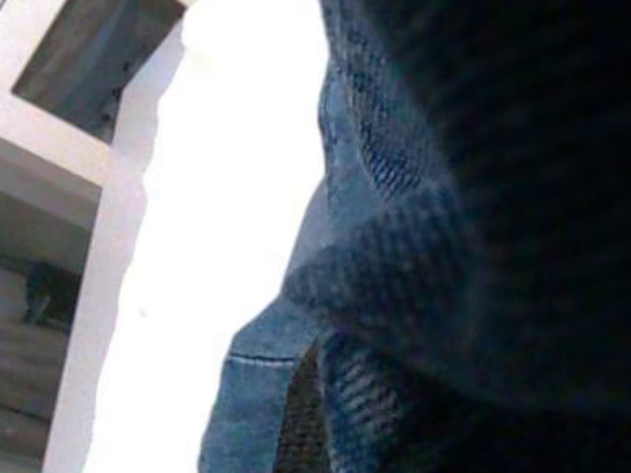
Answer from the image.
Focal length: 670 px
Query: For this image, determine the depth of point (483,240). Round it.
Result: 6 centimeters.
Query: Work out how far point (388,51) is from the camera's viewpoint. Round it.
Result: 6 centimeters.
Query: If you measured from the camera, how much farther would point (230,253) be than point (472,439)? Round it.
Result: 35 centimeters.
